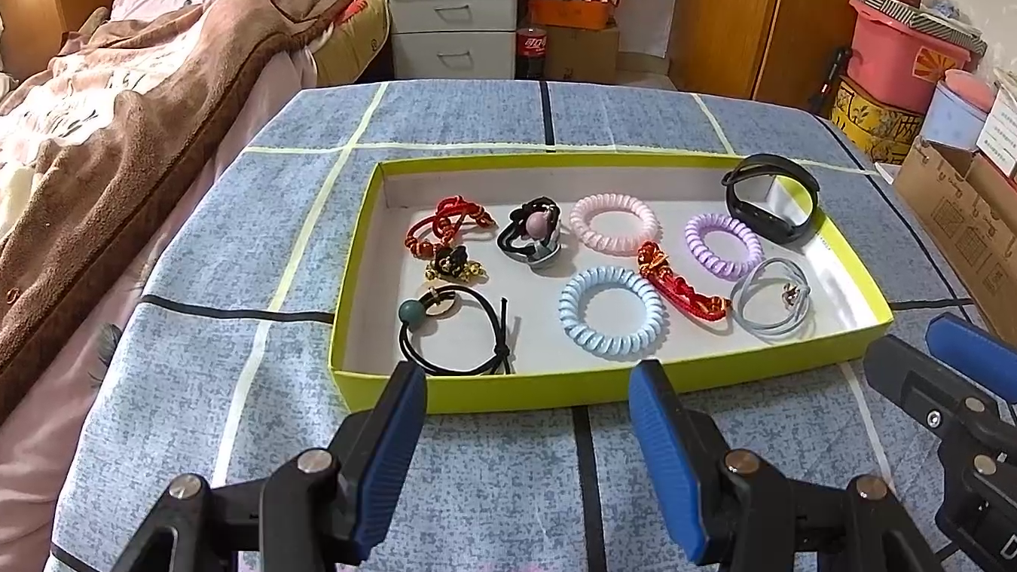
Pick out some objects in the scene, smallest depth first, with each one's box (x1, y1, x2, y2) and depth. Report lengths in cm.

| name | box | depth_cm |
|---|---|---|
| black wristband | [399, 284, 512, 377] | 21.3 |
| light blue coil hair tie | [558, 266, 667, 358] | 22.6 |
| yellow-green shallow box | [329, 151, 892, 413] | 22.6 |
| red braided bracelet | [637, 242, 728, 323] | 24.4 |
| red braided bracelet | [405, 196, 496, 260] | 26.3 |
| purple coil hair tie | [685, 213, 764, 283] | 26.8 |
| black wristband | [722, 154, 822, 246] | 27.1 |
| pink coil hair tie | [570, 194, 660, 256] | 28.0 |
| cardboard box | [545, 23, 619, 84] | 155.7 |

